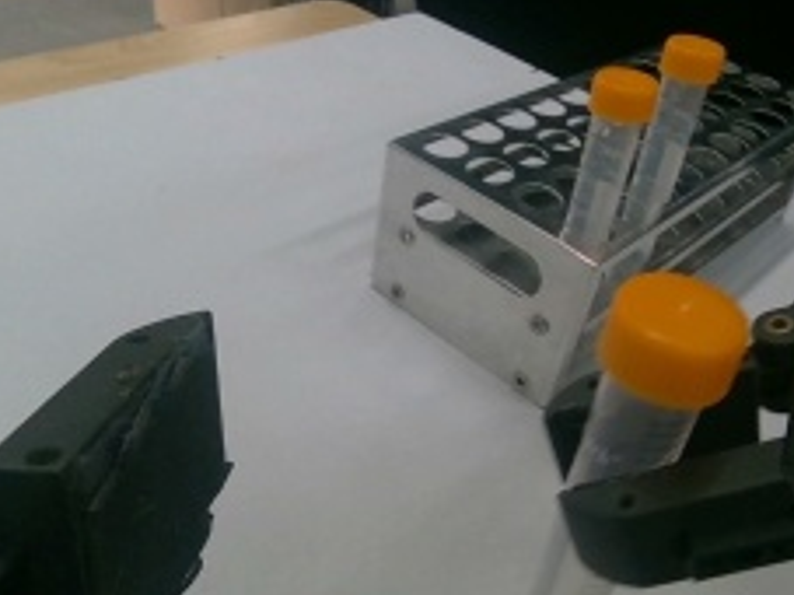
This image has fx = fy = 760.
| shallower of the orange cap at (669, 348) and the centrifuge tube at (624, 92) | the orange cap |
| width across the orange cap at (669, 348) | 2 centimetres |
